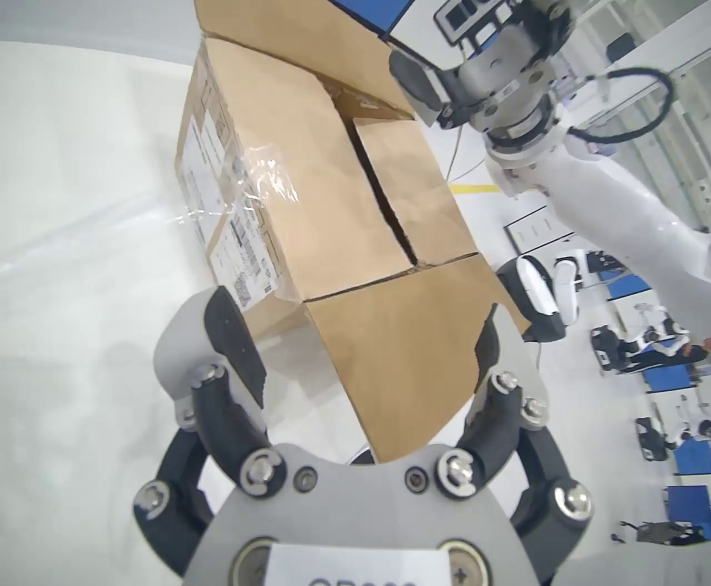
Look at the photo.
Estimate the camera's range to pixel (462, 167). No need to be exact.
approximately 2.81 m

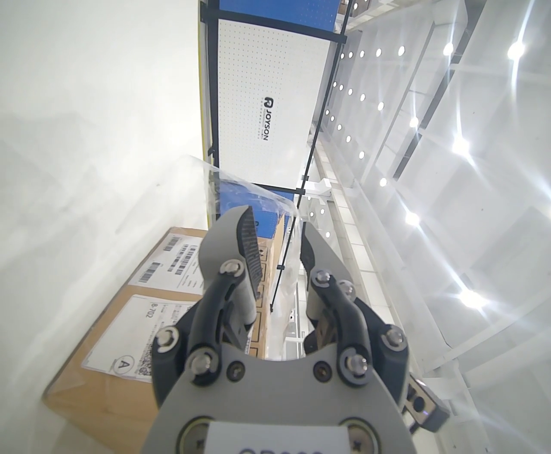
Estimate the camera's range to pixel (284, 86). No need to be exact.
approximately 1.86 m

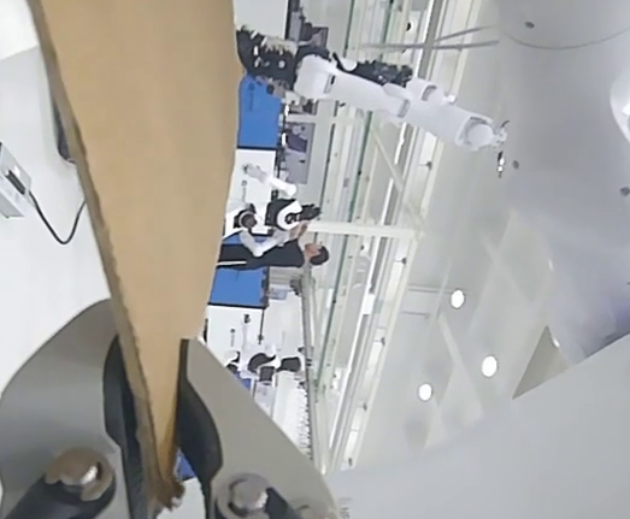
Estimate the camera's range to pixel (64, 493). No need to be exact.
approximately 0.08 m

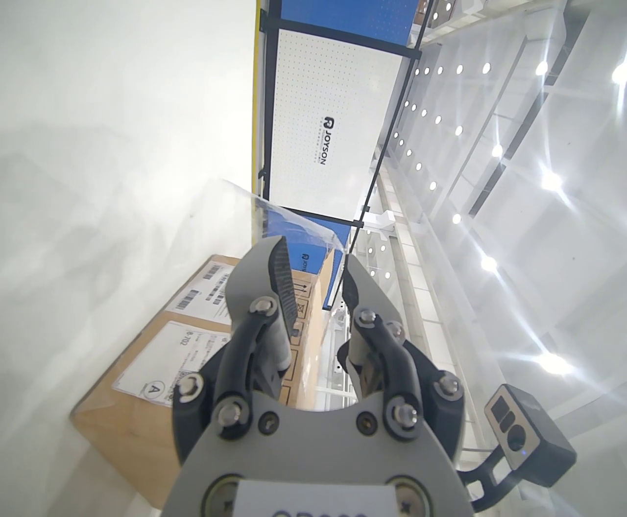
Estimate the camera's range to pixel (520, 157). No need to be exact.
approximately 4.39 m

